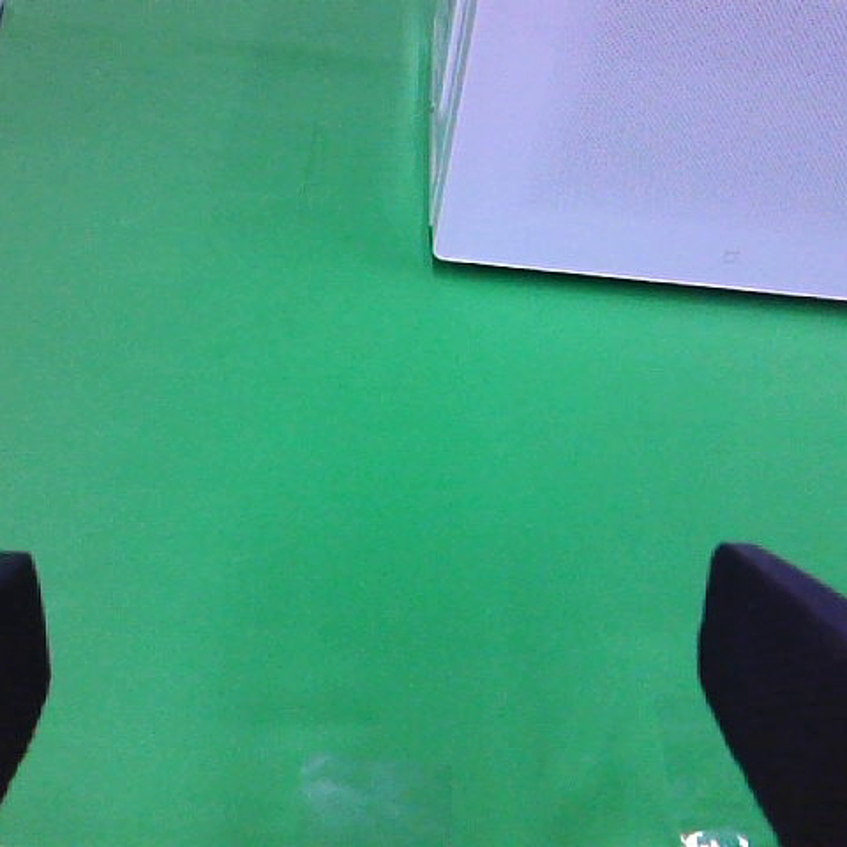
gap fingertips the green cloth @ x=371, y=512 = 30.5 cm
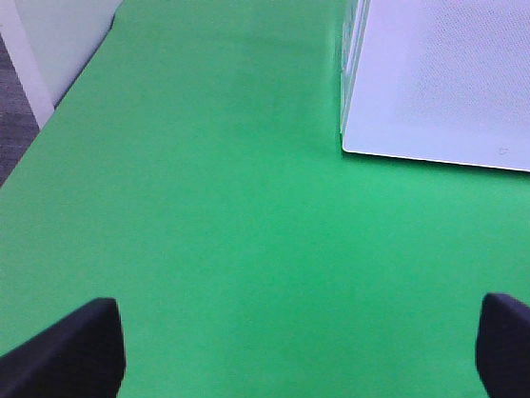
gap fingertips the green cloth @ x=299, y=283 = 31.9 cm
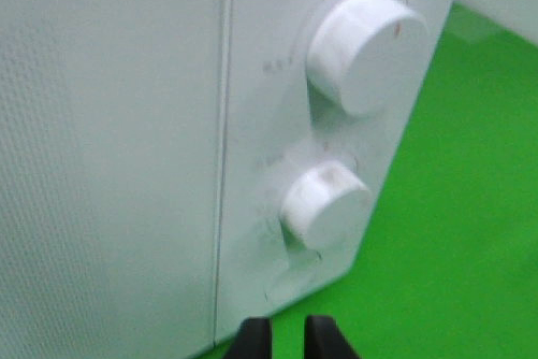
gap fingertips the microwave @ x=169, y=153 = 9.6 cm
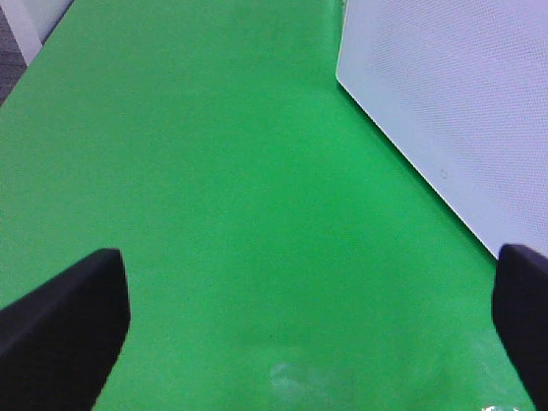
gap fingertips the green cloth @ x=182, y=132 = 39.3 cm
